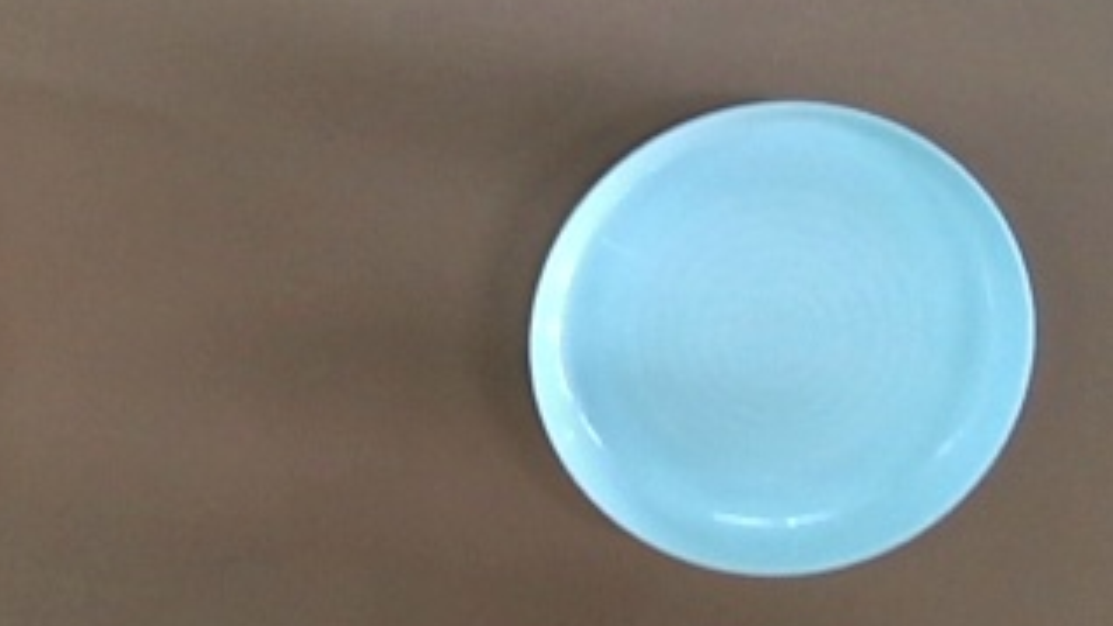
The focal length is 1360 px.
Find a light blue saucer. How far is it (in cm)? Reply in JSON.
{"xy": [785, 299], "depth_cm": 51.2}
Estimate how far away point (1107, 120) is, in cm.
48.7
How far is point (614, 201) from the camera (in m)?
0.49
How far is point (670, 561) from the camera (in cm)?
54.6
